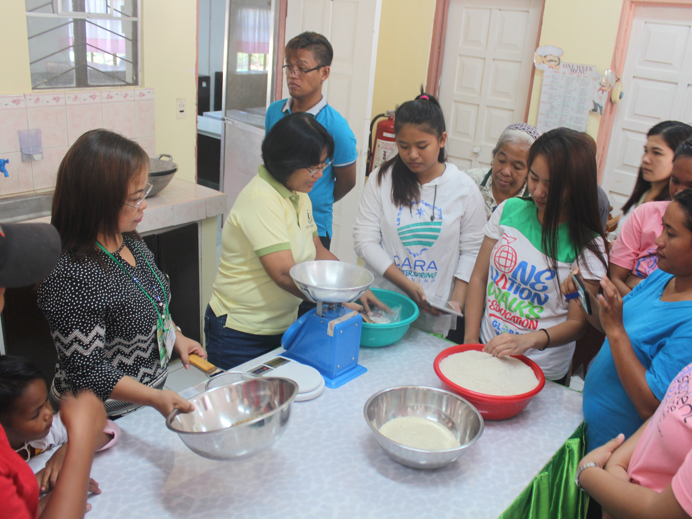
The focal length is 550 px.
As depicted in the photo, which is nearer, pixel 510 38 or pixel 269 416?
pixel 269 416

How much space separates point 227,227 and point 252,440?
0.88m

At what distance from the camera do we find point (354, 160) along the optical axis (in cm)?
277

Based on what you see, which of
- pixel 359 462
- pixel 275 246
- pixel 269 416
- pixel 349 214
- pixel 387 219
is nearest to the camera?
pixel 269 416

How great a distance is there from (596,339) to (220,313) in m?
1.63

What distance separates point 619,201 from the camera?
4030 mm

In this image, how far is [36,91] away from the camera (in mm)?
2868

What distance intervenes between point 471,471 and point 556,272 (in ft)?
2.29

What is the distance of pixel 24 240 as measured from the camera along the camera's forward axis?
82cm

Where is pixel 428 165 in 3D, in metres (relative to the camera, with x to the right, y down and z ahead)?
(0.31, -0.35, 2.05)

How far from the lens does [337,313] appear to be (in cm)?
163

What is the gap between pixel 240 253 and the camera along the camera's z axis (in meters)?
1.83

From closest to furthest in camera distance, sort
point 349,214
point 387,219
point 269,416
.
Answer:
point 269,416, point 387,219, point 349,214

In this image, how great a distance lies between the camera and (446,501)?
48.1 inches

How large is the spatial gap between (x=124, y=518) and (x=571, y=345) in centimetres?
145

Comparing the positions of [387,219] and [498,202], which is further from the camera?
[498,202]

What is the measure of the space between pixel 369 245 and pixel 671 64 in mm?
2887

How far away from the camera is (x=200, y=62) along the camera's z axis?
6136mm

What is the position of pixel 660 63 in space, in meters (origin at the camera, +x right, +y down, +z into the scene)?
(2.14, -1.33, 3.73)

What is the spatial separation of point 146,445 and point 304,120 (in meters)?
1.08

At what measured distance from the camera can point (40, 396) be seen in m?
1.25

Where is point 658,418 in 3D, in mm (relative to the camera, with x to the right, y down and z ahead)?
(643, 326, 1132)

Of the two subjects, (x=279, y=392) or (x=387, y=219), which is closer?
(x=279, y=392)
